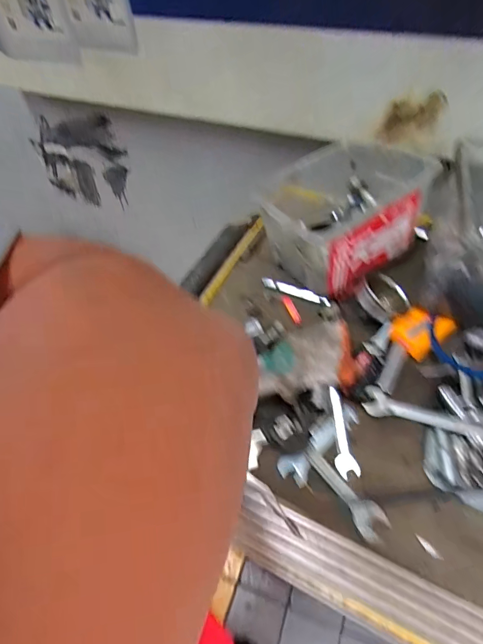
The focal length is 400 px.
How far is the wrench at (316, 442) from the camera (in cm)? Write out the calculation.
Edge pixels: (346, 403), (283, 479)
True span across the line of sight ≈ 10.4 cm
Span in the image = √((346 - 283)² + (479 - 403)²) = 99 px
Depth = focal length × true span / span in the image = 400 × 10.4 / 99 = 42.0 cm
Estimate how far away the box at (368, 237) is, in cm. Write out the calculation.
Edge pixels: (327, 276), (420, 206)
True span across the line of sight ≈ 14.7 cm
Span in the image = √((420 - 327)² + (276 - 206)²) = 116 px
Depth = focal length × true span / span in the image = 400 × 14.7 / 116 = 50.7 cm
